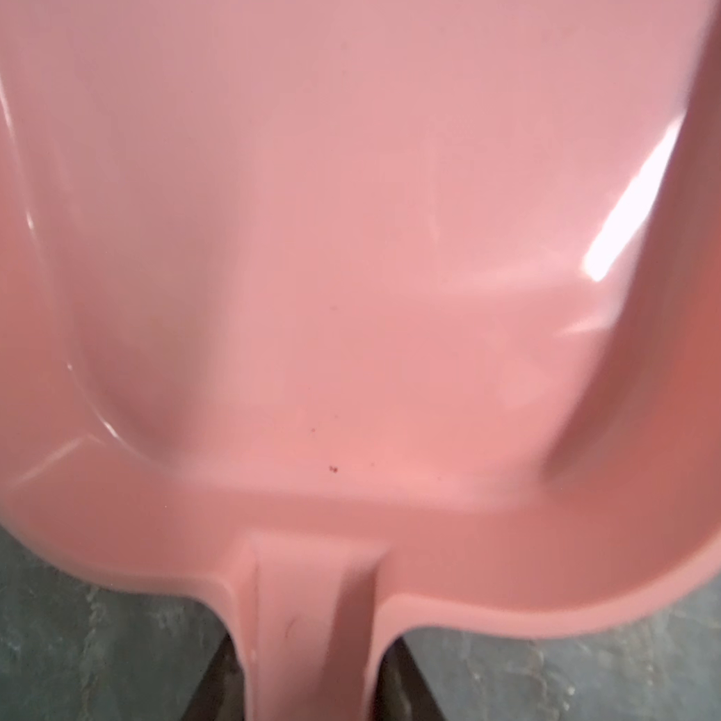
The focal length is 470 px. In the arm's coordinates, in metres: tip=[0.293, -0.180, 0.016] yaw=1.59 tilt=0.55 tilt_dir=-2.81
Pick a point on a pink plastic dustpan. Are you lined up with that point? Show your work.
Pink plastic dustpan: pixel (325, 384)
Where the gripper would land: (309, 652)
Gap right in the image ~ 0.002 m
Gap up in the image ~ 0.051 m
Image right, in the arm's axes = (cos(yaw), sin(yaw)) = (cos(1.59), sin(1.59)) = (-0.019, 1.000)
Image up, in the arm's axes = (-sin(yaw), cos(yaw)) = (-1.000, -0.019)
Move = gap right * image right + gap up * image up = 0.002 * (-0.019, 1.000) + 0.051 * (-1.000, -0.019) = (-0.051, 0.001) m
Target = tip + move = (0.293, -0.180) + (-0.051, 0.001) = (0.242, -0.179) m
Distance to move = sqrt((-0.051)**2 + 0.001**2) = 0.051 m
Lined up (within 0.02 m)? 0.051 >= 0.02, so no
